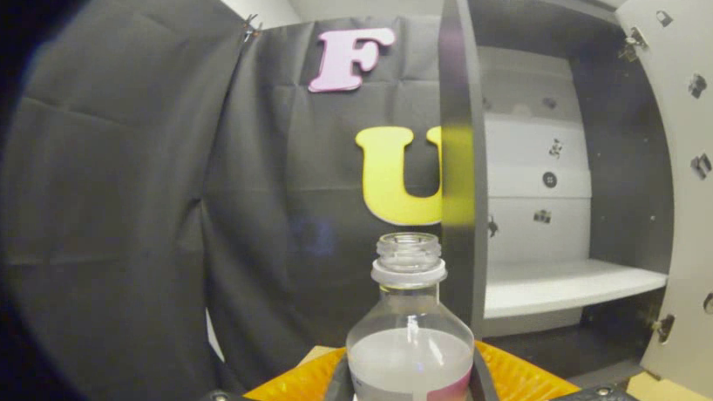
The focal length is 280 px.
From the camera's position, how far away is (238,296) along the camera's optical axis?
2.540 feet

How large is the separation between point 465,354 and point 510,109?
65.0cm

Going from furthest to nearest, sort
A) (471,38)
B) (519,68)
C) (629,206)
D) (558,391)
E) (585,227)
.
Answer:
(519,68) → (585,227) → (629,206) → (471,38) → (558,391)

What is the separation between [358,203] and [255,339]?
1.983 feet

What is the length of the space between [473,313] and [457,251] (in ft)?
0.436

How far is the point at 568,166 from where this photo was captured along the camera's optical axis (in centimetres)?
51.3

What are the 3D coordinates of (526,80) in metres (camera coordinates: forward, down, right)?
(0.554, -0.361, 0.418)

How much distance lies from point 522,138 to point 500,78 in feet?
0.624

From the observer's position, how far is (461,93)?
1.089ft

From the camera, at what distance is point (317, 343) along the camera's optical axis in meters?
0.751

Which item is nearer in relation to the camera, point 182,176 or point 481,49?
point 481,49

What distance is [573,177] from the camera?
1.660ft

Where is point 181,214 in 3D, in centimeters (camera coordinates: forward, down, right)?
(71.3, 4.0, -52.9)

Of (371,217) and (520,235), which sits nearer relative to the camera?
(520,235)

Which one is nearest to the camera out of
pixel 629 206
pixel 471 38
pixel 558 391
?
pixel 558 391

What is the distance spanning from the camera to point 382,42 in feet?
2.847

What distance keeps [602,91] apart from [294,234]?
91.3 cm

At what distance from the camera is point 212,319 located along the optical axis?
78.1 centimetres

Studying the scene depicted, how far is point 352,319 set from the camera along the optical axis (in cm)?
73.6

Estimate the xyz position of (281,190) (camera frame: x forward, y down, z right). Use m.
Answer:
(0.813, -0.034, -0.225)

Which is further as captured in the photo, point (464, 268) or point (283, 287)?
point (283, 287)

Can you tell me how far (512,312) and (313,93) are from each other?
0.874 metres

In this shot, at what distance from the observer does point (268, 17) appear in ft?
5.564
